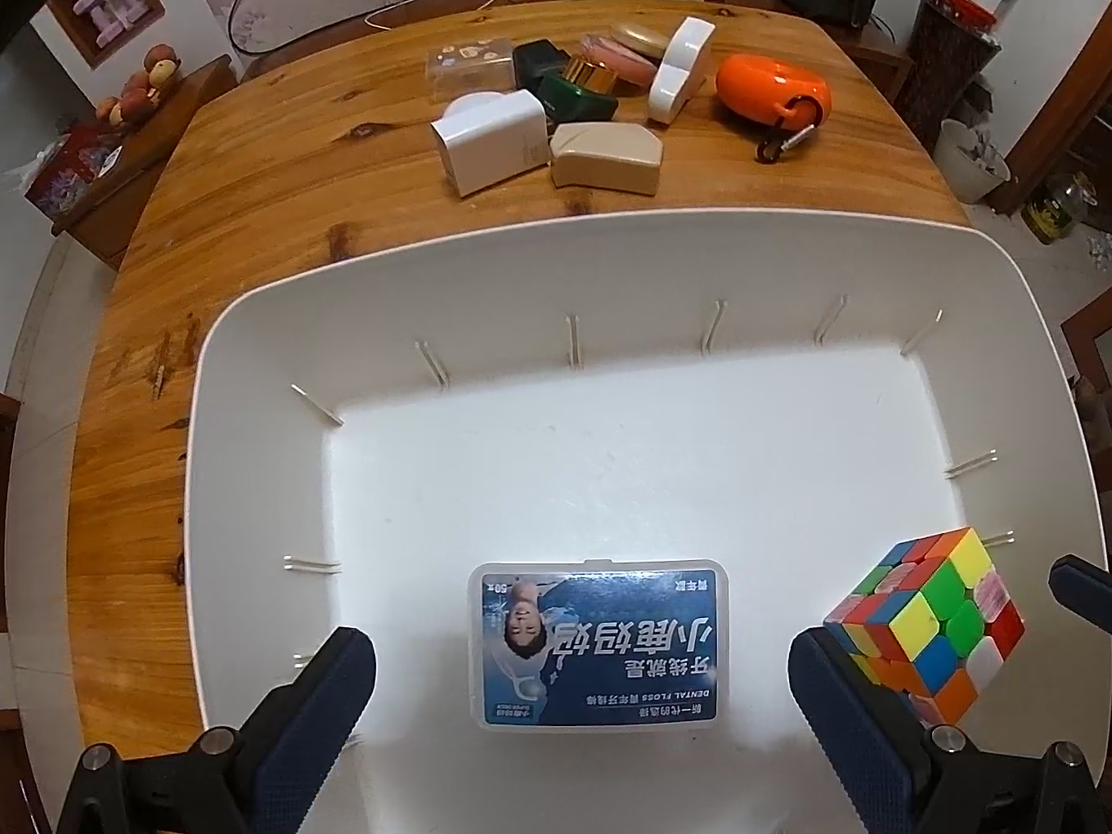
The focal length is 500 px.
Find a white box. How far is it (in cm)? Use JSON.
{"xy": [490, 140], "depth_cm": 20.5}
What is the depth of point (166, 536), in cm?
20.1
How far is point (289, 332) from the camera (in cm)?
16.2
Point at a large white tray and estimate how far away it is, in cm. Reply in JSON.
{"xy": [266, 401], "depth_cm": 16.0}
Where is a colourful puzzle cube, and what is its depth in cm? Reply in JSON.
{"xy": [932, 626], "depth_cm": 13.4}
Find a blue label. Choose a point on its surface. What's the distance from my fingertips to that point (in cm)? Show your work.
Where the fingertips would meet: at (576, 621), depth ~ 13.1 cm
Blue label: at (598, 644), depth ~ 15.7 cm
Forward = object depth - fingertip depth = 15.7 - 13.1 = 2.6 cm
Right of the fingertips ~ 0.7 cm
Down from the fingertips ~ 1.5 cm
Distance = sqrt(forward**2 + right**2 + down**2) = sqrt(2.6**2 + 0.7**2 + 1.5**2) = 3.1 cm
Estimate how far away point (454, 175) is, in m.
0.22
